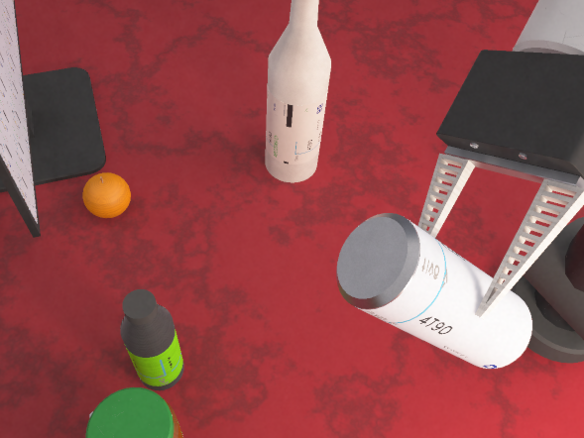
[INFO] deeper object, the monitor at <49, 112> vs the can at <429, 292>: The monitor
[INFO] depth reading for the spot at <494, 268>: 77.5 centimeters
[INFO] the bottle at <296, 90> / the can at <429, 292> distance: 44.6 centimeters
